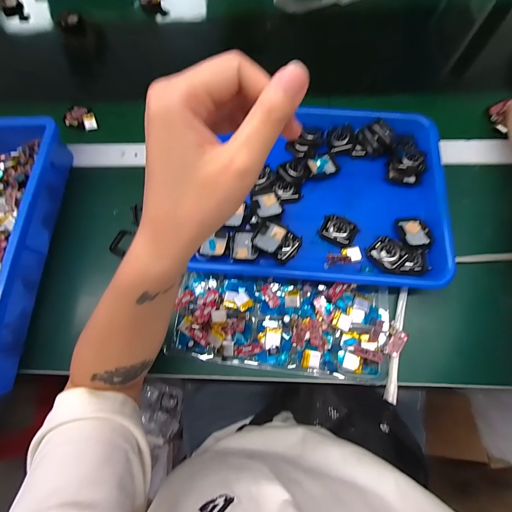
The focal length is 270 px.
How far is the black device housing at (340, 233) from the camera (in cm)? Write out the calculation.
Edges: (322, 223), (354, 238)
Real size ≈ 4.5 cm
Apparent size = sqrt((354 - 322)^2 + (238 - 223)^2) = 35 px
Distance from the camera = focal length * real size / apparent size = 270 * 4.5 / 35 = 34.7 cm
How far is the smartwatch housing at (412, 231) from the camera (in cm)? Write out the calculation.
Edges: (398, 233), (431, 233)
Real size ≈ 4.1 cm
Apparent size = 431 - 398 = 33 px
Distance from the camera = focal length * real size / apparent size = 270 * 4.1 / 33 = 33.5 cm
